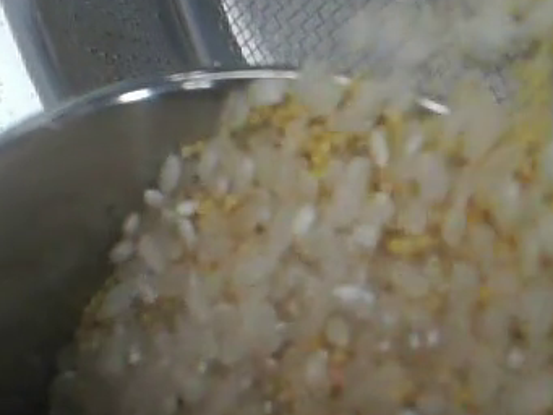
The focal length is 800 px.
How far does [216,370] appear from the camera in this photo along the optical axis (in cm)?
8.6

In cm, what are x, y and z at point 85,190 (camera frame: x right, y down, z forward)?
(-2.4, -0.2, 10.0)

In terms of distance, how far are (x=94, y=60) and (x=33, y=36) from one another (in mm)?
13

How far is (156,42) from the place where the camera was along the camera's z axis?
0.582 feet

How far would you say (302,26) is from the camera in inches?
6.69

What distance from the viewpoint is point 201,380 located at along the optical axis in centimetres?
8.7

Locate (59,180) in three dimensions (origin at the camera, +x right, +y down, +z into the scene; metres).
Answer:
(-0.027, -0.003, 0.097)

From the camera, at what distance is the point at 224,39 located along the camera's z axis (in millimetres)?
183

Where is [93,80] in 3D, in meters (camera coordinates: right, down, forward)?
(-0.038, -0.026, 0.165)

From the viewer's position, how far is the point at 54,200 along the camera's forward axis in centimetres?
9.8

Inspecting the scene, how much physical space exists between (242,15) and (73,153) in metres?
0.091

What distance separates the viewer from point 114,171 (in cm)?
10.1

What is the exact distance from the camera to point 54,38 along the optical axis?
0.527 feet

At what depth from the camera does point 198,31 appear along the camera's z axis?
18.2 centimetres
